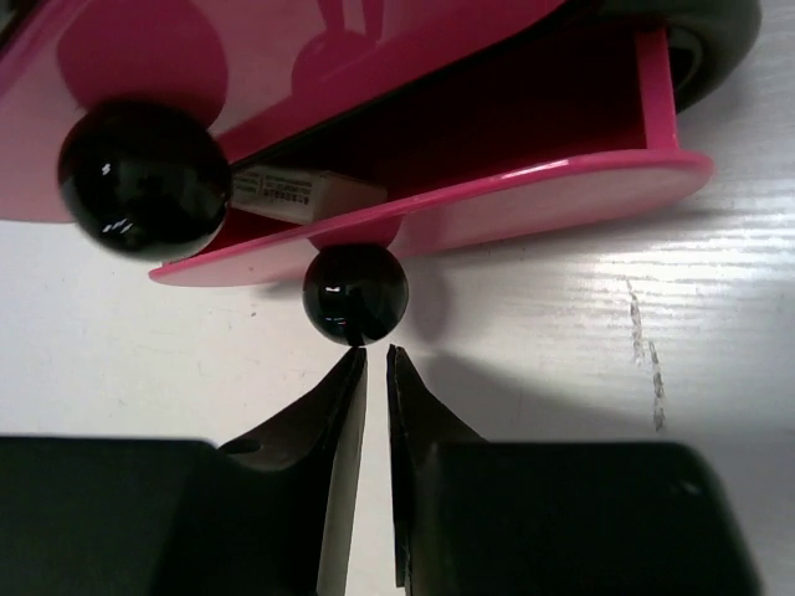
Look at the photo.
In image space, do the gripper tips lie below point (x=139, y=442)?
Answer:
No.
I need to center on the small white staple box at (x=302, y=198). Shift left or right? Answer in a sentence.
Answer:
The lateral correction needed for the small white staple box at (x=302, y=198) is to the left.
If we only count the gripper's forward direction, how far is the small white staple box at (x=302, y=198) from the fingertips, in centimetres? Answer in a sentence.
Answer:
The gripper's remaining advance to be level with the small white staple box at (x=302, y=198) is 3.1 cm.
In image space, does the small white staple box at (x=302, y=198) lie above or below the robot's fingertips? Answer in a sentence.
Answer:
The small white staple box at (x=302, y=198) appears above the robot's fingertips in the picture.
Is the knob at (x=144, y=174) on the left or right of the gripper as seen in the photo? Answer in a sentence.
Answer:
Relative to the gripper, the knob at (x=144, y=174) is on the left.
